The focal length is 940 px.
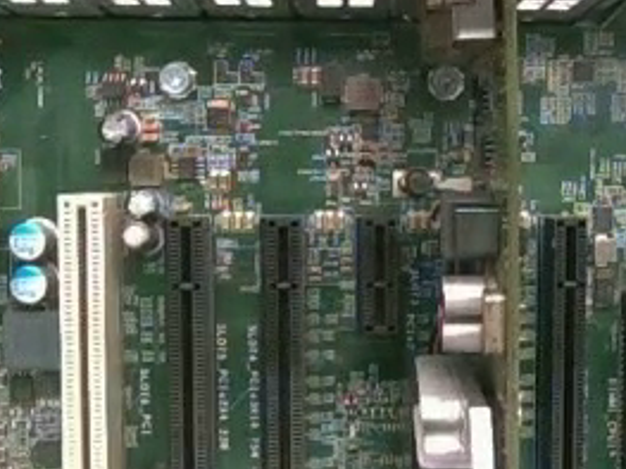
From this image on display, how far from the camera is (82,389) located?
0.201 metres

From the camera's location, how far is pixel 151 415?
21.1 cm

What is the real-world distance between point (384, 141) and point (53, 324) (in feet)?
0.266

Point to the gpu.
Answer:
(458, 446)

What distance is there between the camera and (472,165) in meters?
0.206

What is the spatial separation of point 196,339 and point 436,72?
0.079 metres

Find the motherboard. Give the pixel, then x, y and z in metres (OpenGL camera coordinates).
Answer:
[241,122], at (-0.015, 0.024, -0.207)

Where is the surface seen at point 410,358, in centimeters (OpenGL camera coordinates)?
(2.2, -2.8, -20.9)

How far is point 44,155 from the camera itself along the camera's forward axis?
209 millimetres

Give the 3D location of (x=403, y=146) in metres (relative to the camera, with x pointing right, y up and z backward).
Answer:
(0.020, 0.019, -0.206)

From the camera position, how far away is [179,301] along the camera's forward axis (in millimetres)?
208

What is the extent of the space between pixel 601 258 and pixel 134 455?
0.369 ft

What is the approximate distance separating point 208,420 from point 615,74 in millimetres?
119

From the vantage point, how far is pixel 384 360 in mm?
209

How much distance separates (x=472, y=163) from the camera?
0.206 metres

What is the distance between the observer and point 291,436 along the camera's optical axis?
21.0 centimetres
